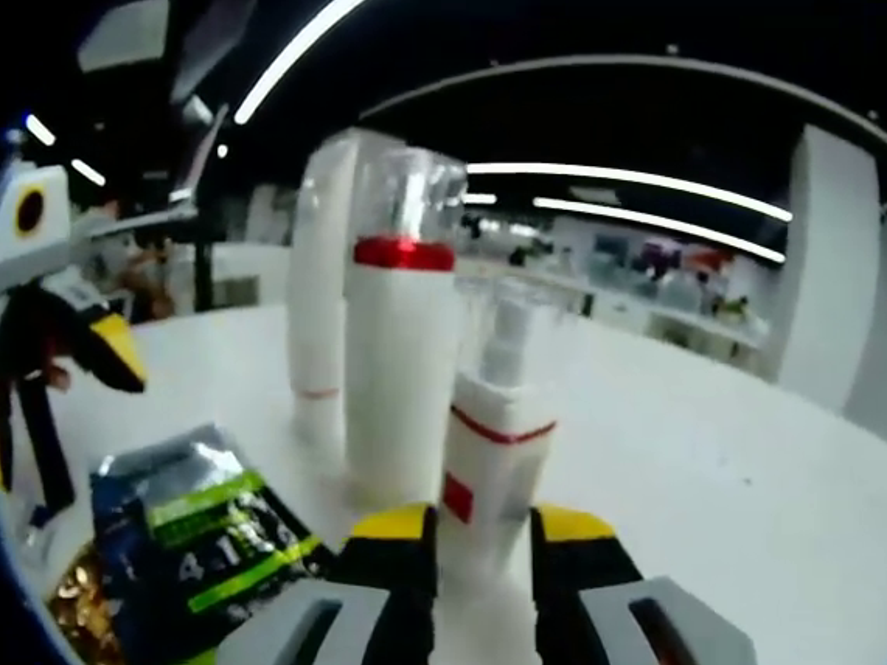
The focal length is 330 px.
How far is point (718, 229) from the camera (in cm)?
354.1
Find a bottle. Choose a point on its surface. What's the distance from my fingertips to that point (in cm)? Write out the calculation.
Where the fingertips would meet: pixel (514, 499), depth ~ 12.8 cm
Bottle: pixel (502, 414), depth ~ 9.2 cm
Forward = object depth - fingertip depth = 9.2 - 12.8 = -3.6 cm
Right of the fingertips ~ -0.7 cm
Down from the fingertips ~ -4.2 cm
Total distance = sqrt(forward**2 + right**2 + down**2) = sqrt((-3.6)**2 + (-0.7)**2 + (-4.2)**2) = 5.6 cm
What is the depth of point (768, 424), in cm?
33.6
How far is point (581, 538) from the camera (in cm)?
8.2
